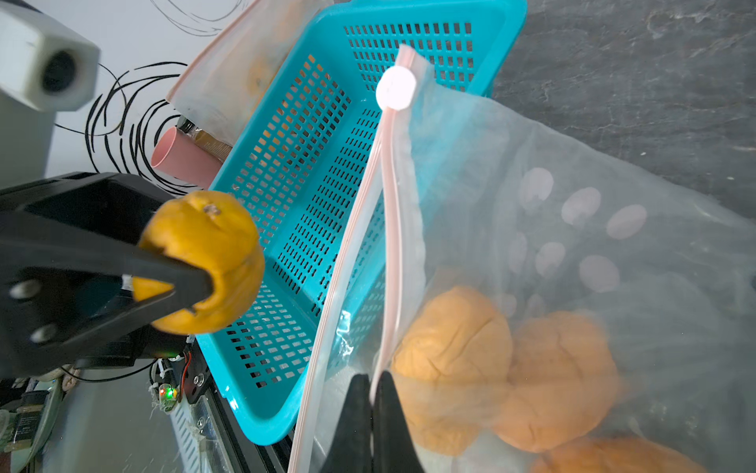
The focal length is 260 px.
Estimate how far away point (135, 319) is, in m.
0.121
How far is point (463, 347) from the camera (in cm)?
13.5
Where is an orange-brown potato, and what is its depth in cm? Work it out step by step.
Position in the image: (205, 263)
Opposite edges: (191, 193), (214, 331)
Size in the image = √((214 - 191)² + (331 - 193)²) = 140 px
Real size ≈ 6.9 cm
Distance from the camera = focal length · real size / size in the image = 260 · 6.9 / 140 = 12.8 cm
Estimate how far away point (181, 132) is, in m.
0.460
